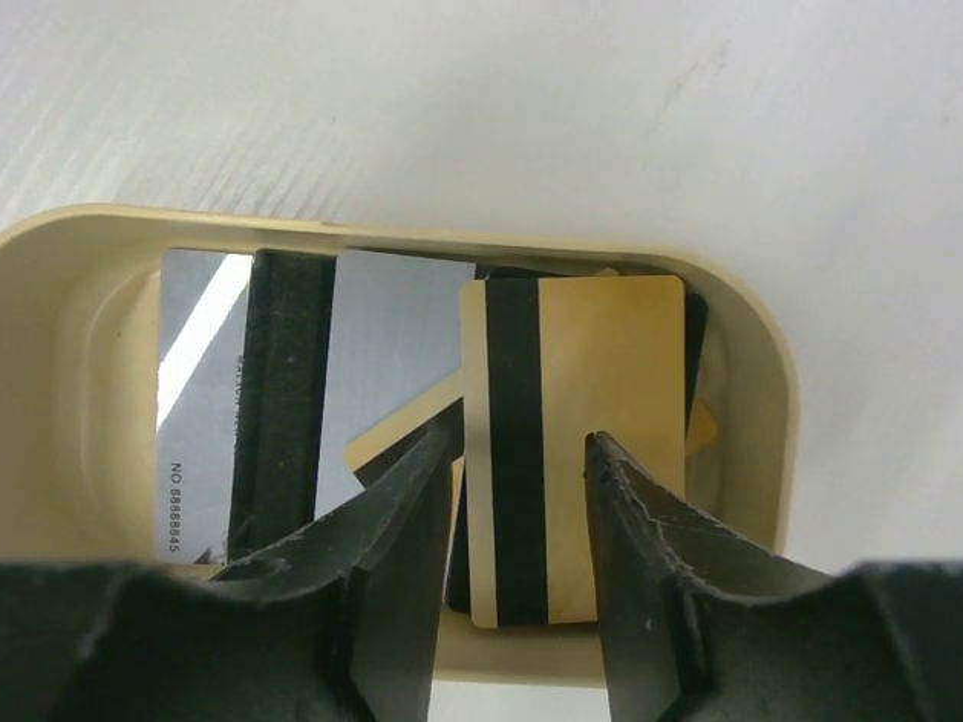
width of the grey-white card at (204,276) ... 0.021 meters
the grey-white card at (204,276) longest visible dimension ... 0.084 meters
